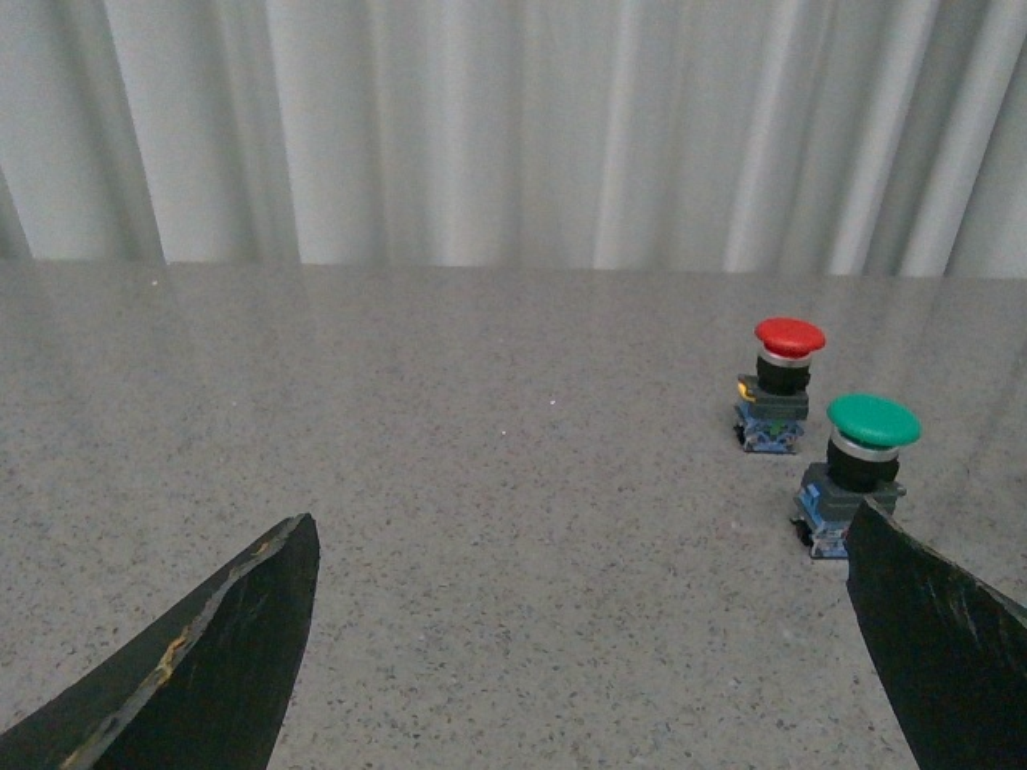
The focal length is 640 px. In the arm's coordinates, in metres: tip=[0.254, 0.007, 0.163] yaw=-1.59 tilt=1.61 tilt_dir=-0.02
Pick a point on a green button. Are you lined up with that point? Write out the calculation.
Green button: at (872, 421)
Going straight down, the gripper lands: below the picture
Offset right in the picture ≈ 0.151 m
Offset up in the picture ≈ 0.160 m
Picture right, in the arm's axes = (cos(yaw), sin(yaw)) = (cos(-1.59), sin(-1.59)) = (-0.019, -1.000)
Picture up, in the arm's axes = (-sin(yaw), cos(yaw)) = (1.000, -0.019)
Move = offset right × picture right + offset up × picture up = 0.151 × (-0.019, -1.000) + 0.160 × (1.000, -0.019) = (0.157, -0.154) m
New position = tip + move = (0.254, 0.007) + (0.157, -0.154) = (0.411, -0.147) m
Distance to move = √(0.157² + (-0.154)²) = 0.220 m
Lined up (within 0.02 m)? 0.220 ≥ 0.02, so no
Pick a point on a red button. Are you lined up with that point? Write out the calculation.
Red button: at (790, 337)
Going straight down, the gripper lands: below the picture
Offset right in the picture ≈ 0.147 m
Offset up in the picture ≈ 0.245 m
Picture right, in the arm's axes = (cos(yaw), sin(yaw)) = (cos(-1.59), sin(-1.59)) = (-0.019, -1.000)
Picture up, in the arm's axes = (-sin(yaw), cos(yaw)) = (1.000, -0.019)
Move = offset right × picture right + offset up × picture up = 0.147 × (-0.019, -1.000) + 0.245 × (1.000, -0.019) = (0.242, -0.152) m
New position = tip + move = (0.254, 0.007) + (0.242, -0.152) = (0.496, -0.145) m
Distance to move = √(0.242² + (-0.152)²) = 0.286 m
Lined up (within 0.02 m)? 0.286 ≥ 0.02, so no
